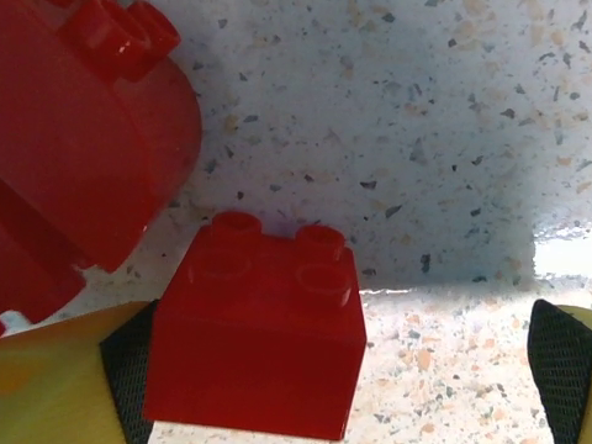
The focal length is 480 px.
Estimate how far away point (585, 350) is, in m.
0.07
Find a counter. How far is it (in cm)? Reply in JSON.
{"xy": [505, 42], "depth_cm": 9.1}
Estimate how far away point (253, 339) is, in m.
0.07
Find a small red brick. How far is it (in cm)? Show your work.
Location: (258, 338)
Endpoints: (156, 311), (365, 335)
Size in the image = sqrt((365 - 156)^2 + (335 - 311)^2) = 210 px
True size ≈ 3.1 cm
Depth = focal length * true size / size in the image = 480 * 3.1 / 210 = 7.1 cm
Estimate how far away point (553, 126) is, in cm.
9.6
